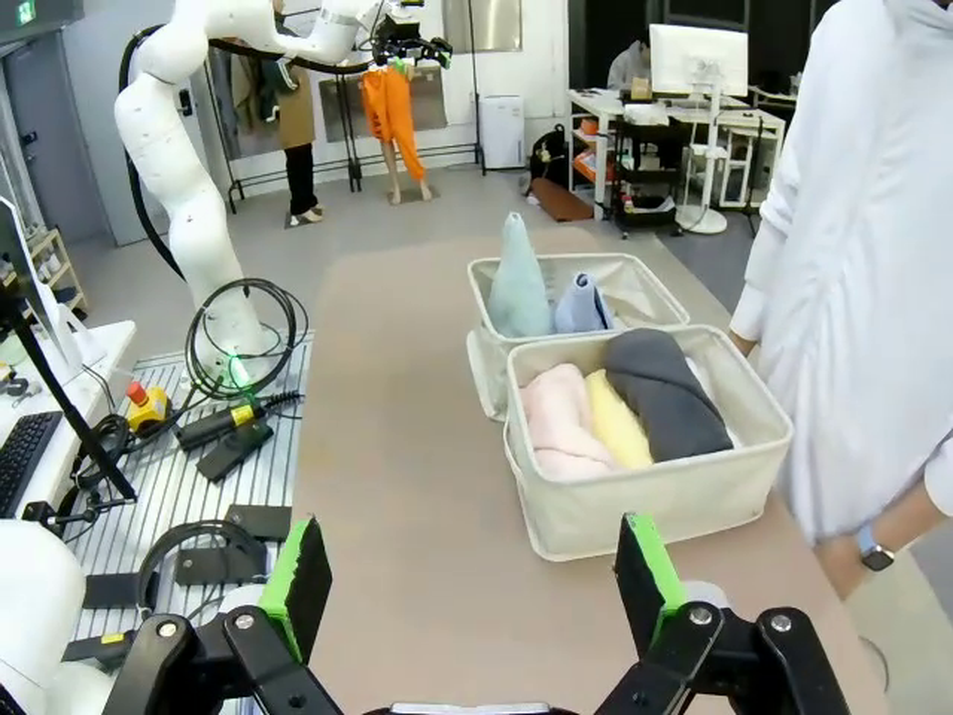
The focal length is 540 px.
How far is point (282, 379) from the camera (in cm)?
104.8
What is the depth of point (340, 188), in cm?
401.1
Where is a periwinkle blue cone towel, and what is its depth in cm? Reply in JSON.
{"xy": [517, 306], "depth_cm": 75.6}
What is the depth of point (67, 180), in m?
3.30
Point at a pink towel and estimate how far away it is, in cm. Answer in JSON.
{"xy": [571, 455], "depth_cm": 54.7}
